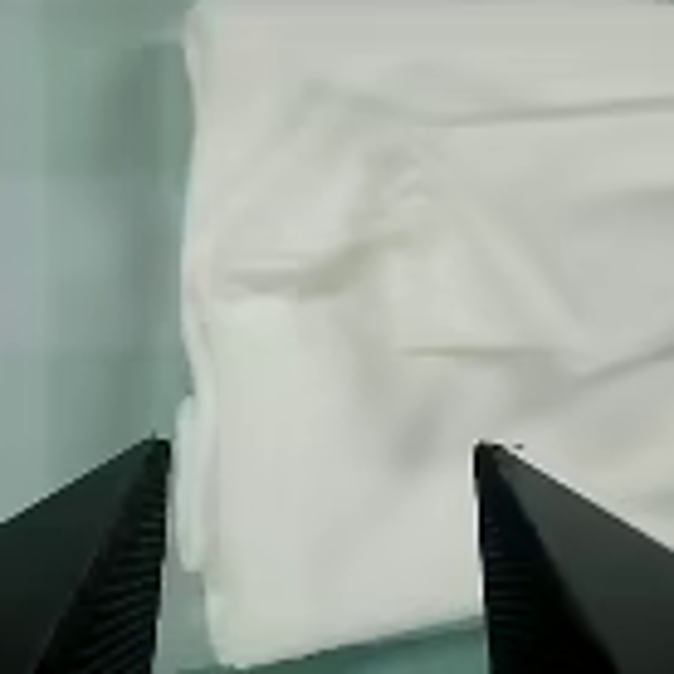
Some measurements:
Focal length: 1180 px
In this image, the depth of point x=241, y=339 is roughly 27.8 centimetres.
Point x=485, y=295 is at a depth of 29.3 centimetres.
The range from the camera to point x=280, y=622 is 28.4 centimetres.
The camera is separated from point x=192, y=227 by 27.1 centimetres.
